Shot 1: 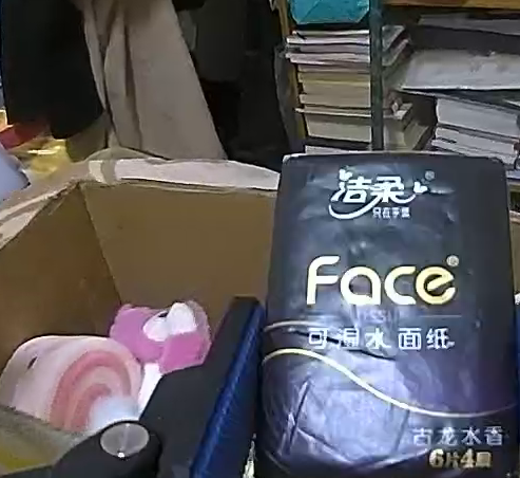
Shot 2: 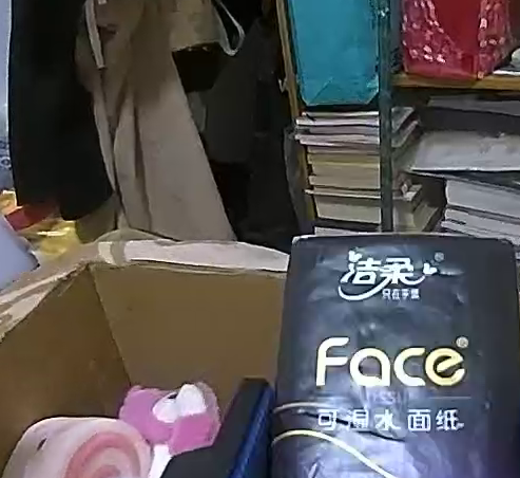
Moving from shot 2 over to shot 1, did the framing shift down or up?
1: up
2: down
2
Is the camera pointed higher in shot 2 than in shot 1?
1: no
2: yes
2
